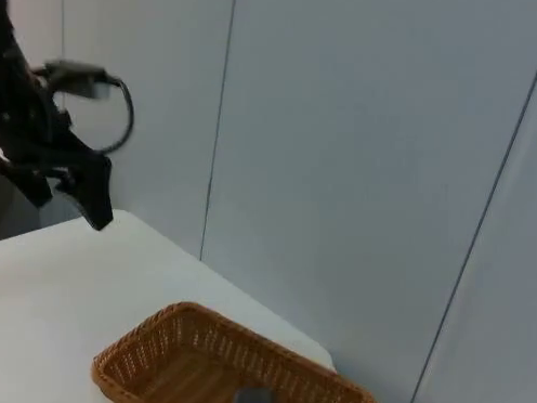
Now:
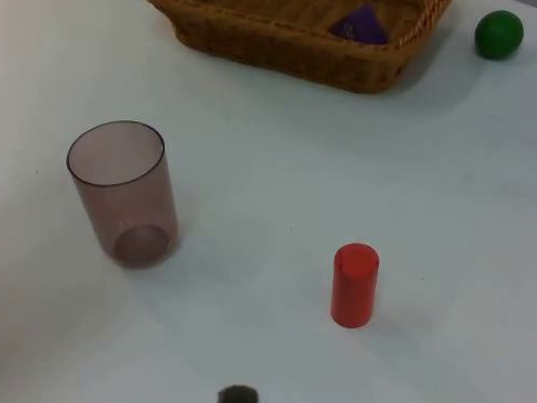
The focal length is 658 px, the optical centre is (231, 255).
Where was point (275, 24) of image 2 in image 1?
out of view
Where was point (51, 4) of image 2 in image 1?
[9, 340]
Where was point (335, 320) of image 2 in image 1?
out of view
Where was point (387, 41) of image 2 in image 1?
out of view
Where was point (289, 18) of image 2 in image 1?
out of view
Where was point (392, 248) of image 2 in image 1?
out of view
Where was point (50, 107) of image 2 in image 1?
out of view
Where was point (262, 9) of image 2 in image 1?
[199, 392]
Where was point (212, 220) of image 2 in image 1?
out of view
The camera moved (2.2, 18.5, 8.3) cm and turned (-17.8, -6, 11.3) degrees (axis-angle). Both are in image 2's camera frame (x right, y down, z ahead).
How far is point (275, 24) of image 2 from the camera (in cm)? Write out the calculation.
In image 1: out of view, so can't triangulate
Depth by eye ≈ 60.6 cm
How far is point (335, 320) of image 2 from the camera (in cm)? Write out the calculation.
In image 1: out of view, so can't triangulate
Depth by eye ≈ 47.0 cm
